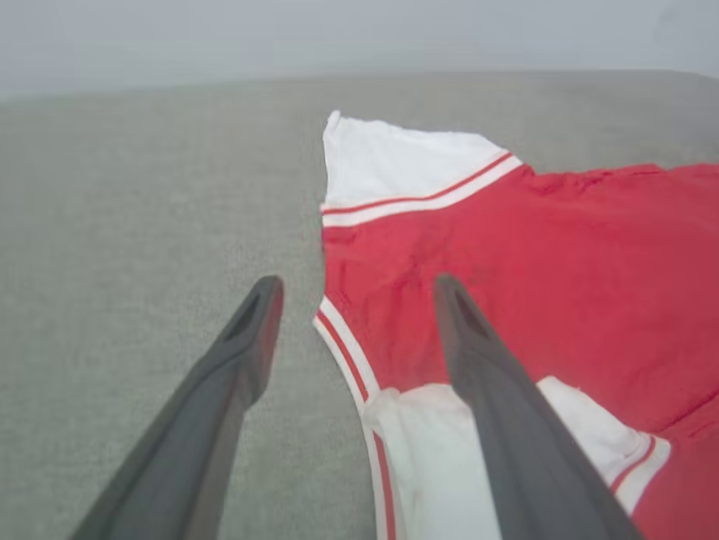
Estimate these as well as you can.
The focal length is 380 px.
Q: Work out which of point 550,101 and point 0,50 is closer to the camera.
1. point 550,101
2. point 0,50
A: 1
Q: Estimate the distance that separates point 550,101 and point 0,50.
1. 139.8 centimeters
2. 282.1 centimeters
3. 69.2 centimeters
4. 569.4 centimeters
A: 3
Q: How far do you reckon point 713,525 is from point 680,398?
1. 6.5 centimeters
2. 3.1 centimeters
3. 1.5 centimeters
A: 1
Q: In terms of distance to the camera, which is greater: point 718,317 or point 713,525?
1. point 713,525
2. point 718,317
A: 2
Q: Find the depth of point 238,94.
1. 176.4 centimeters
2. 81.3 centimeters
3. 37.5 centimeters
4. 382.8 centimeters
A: 3
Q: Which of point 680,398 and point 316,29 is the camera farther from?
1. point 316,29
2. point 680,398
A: 1
